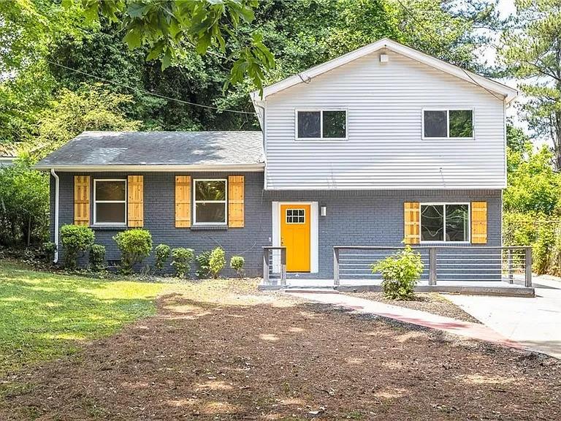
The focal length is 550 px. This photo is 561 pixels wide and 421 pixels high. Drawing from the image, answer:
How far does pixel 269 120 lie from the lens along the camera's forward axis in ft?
47.4

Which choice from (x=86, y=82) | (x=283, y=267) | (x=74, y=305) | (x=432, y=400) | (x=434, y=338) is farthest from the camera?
(x=86, y=82)

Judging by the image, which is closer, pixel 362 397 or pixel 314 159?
pixel 362 397

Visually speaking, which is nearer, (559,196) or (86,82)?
(559,196)

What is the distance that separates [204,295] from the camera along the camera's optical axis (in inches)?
432

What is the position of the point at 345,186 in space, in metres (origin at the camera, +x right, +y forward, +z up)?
(1.71, 14.41, 0.62)

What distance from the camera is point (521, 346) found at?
688cm

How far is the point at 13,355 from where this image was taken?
5.74 metres

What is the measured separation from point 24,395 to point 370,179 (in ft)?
36.6

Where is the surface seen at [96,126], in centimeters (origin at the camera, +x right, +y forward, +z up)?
(-717, 2153, 326)

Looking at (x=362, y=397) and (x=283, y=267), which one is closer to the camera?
(x=362, y=397)

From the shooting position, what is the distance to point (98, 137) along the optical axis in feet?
55.9

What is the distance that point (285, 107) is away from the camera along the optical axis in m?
14.5

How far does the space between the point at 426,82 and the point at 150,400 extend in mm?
12292

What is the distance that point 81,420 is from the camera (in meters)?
3.91

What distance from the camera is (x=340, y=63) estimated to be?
1434cm

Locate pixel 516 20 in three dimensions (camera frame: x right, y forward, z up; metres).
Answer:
(14.21, 33.19, 11.40)

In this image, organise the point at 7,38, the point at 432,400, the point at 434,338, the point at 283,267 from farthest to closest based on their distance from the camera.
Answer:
the point at 7,38, the point at 283,267, the point at 434,338, the point at 432,400

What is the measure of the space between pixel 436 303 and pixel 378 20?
1786cm

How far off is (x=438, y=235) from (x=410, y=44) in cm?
1527

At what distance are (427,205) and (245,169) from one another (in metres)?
4.91

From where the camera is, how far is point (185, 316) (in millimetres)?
8469

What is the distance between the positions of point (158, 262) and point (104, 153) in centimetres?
348
